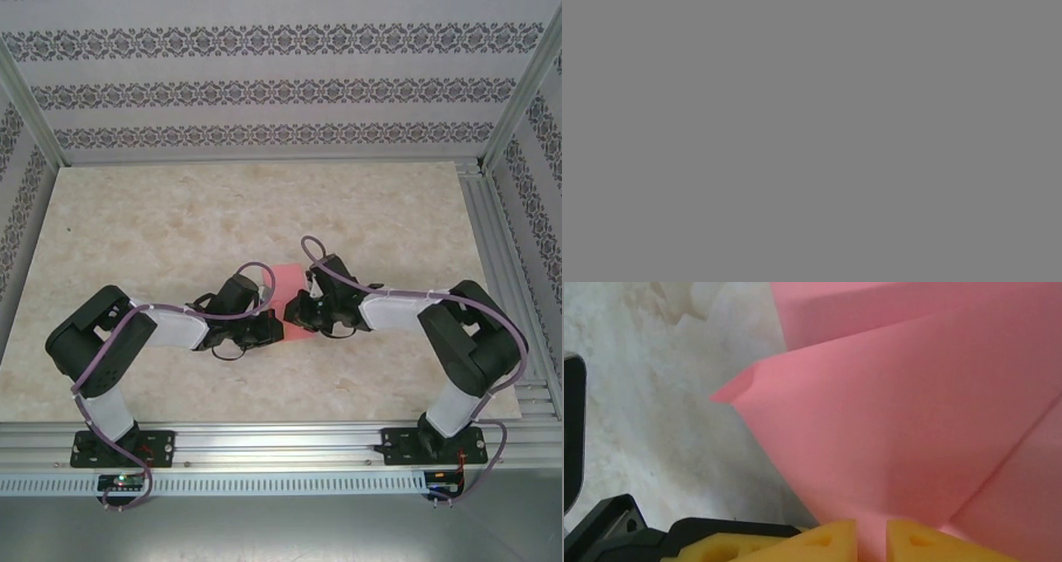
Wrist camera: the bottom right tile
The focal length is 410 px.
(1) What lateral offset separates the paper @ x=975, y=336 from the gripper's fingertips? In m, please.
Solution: right: 0.020 metres
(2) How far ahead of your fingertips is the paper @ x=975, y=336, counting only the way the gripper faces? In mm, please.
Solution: 9 millimetres
